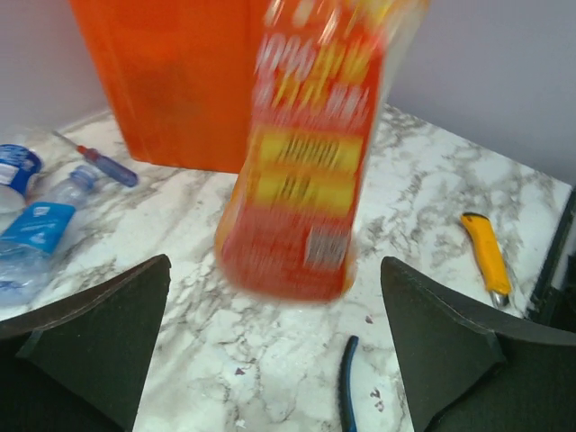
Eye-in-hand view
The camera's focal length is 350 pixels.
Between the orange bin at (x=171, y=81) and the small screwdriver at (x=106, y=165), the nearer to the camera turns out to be the orange bin.
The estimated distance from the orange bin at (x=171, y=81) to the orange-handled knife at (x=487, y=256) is 18.1 inches.
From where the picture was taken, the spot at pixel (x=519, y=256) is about 18.9 inches away.
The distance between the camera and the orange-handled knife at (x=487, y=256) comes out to 17.9 inches.
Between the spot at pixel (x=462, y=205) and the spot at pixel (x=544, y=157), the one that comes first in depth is the spot at pixel (x=462, y=205).
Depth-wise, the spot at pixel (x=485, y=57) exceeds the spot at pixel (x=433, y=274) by 6.2 inches.
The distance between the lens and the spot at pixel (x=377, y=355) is 14.6 inches.
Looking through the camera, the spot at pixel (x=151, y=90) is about 17.7 inches away.
